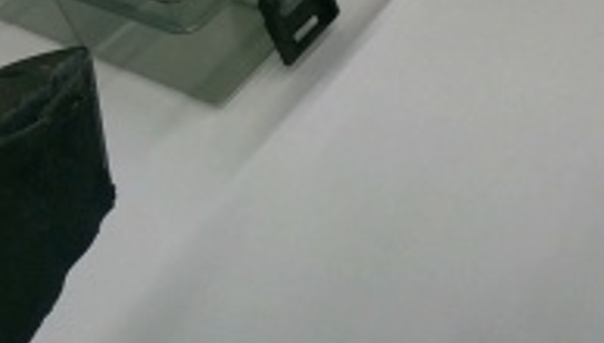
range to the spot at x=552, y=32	21 centimeters
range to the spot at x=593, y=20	21 centimeters
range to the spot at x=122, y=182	20 centimeters
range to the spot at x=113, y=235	19 centimeters
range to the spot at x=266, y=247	18 centimeters
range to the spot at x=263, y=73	22 centimeters
